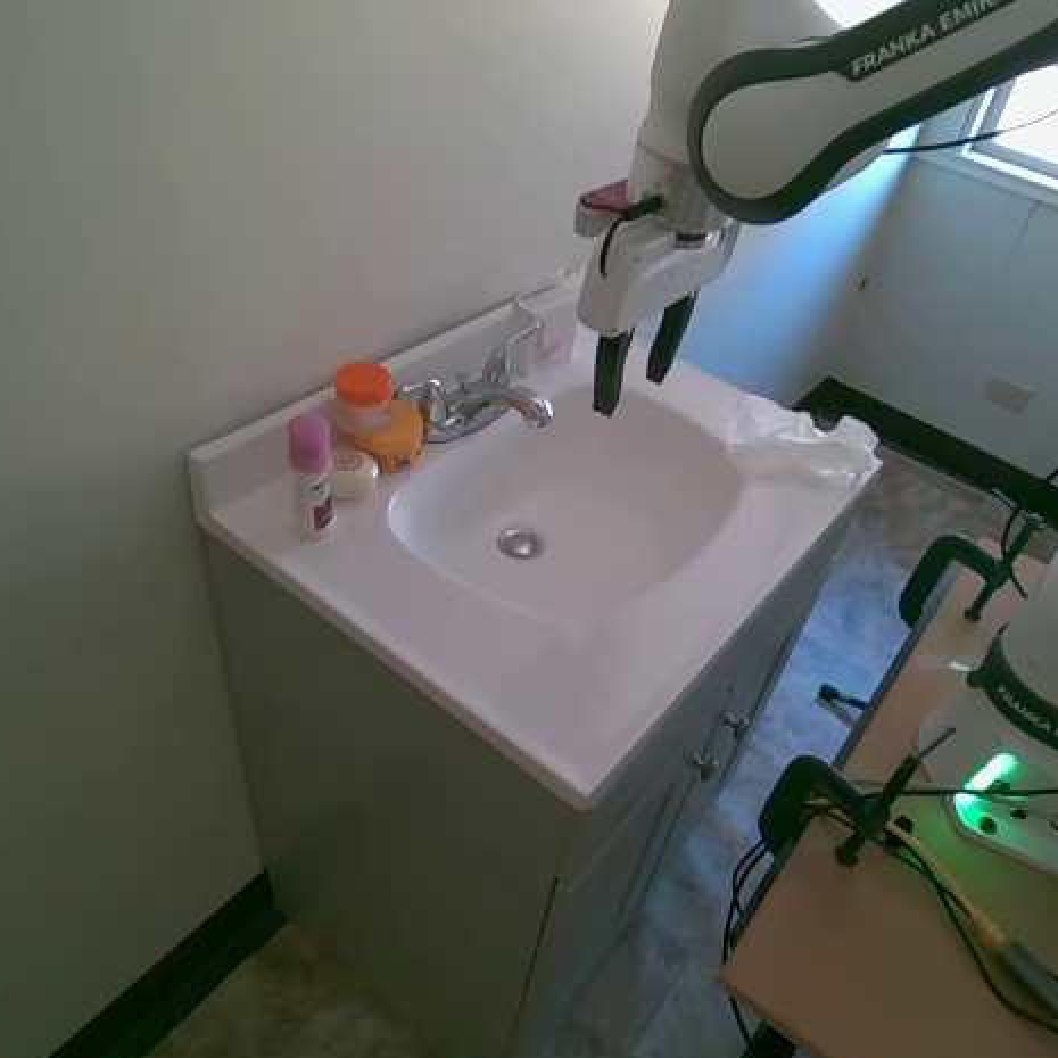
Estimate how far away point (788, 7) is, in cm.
59.1
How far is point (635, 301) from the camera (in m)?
0.701
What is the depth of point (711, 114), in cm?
54.7
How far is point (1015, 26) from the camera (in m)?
0.464
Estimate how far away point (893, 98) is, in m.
0.501
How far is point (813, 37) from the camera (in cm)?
59.3
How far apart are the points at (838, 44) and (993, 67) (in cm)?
8.3
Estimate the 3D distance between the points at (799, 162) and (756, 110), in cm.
4.0
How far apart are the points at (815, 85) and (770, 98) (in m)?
0.026
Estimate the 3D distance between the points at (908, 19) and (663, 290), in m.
0.280
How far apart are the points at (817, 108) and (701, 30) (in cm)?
13.8
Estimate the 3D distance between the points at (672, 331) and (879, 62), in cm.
34.2
